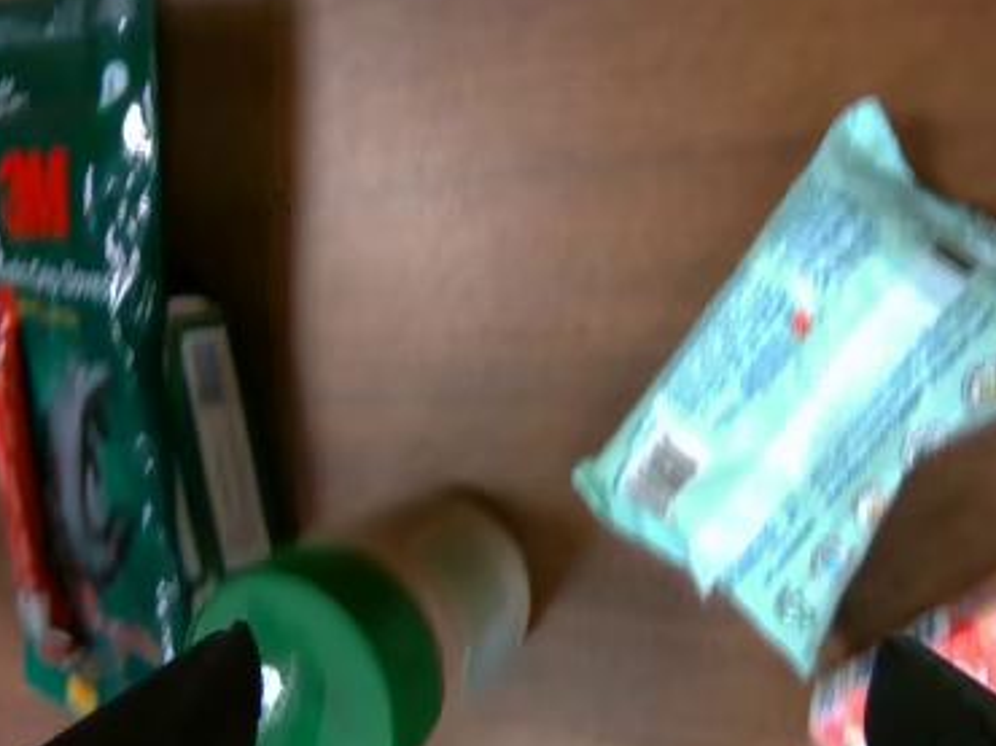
How far in front of the end effector tip, along its axis, is the red stick packet at pixel <41, 601>?
Answer:
19.6 centimeters.
Which way is the red stick packet at pixel <41, 601> from the fingertips, left or right, and how far?
Answer:
20.6 centimeters to the left.
